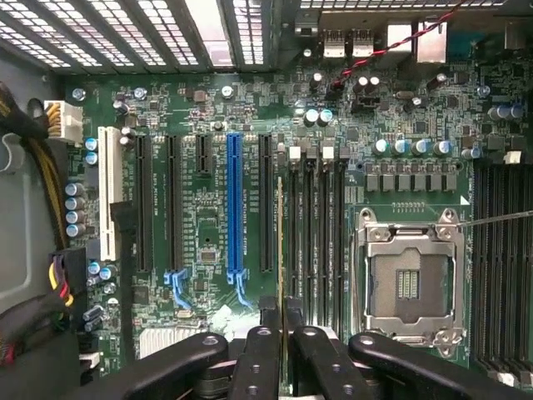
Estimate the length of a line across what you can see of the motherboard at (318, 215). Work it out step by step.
Real size ≈ 29.0 cm
Endpoints: (69, 221), (502, 212)
Apparent size = √((502 − 69)² + (221 − 212)²) = 433 px
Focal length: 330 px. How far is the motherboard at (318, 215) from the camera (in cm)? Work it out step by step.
Distance from the camera = focal length × real size ÷ apparent size = 330 × 29.0 ÷ 433 = 22.1 cm
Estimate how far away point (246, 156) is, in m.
0.222
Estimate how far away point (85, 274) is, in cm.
22.0
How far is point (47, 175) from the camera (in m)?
0.206
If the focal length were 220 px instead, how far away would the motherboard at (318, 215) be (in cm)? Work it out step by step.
Distance from the camera = focal length × real size ÷ apparent size = 220 × 29.0 ÷ 433 = 14.7 cm
